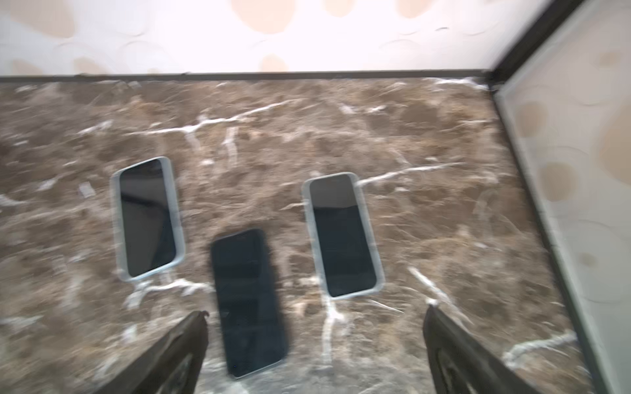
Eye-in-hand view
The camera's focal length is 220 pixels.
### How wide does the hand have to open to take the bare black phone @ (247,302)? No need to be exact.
3 inches

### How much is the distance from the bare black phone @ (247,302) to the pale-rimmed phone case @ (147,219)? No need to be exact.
7 inches

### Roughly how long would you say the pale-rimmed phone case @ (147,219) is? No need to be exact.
6 inches

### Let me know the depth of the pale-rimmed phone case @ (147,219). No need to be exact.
11 inches

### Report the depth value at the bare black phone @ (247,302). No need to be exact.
10 inches

